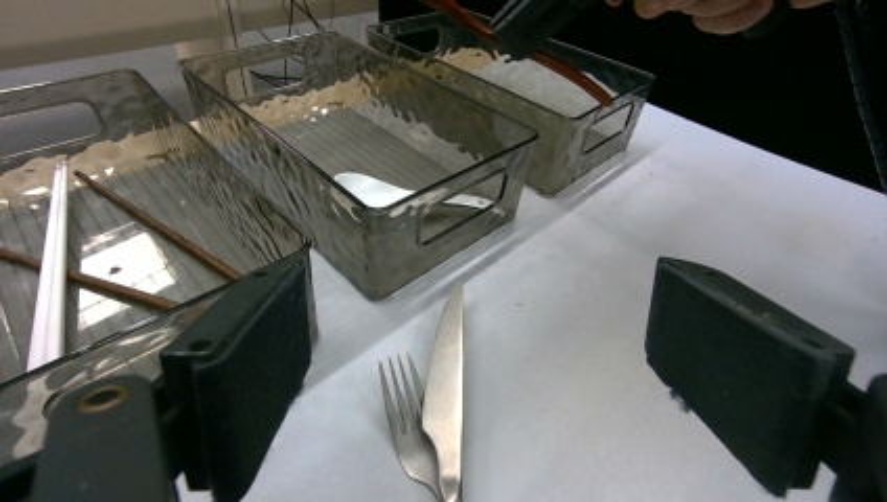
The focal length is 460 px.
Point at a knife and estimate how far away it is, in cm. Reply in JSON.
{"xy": [442, 411], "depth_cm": 23.1}
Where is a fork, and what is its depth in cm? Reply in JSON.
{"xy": [415, 446], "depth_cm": 22.7}
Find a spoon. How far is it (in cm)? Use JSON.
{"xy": [377, 193], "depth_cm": 35.4}
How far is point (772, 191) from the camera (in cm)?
44.6
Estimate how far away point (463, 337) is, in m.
0.261
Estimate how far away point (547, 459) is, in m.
0.231
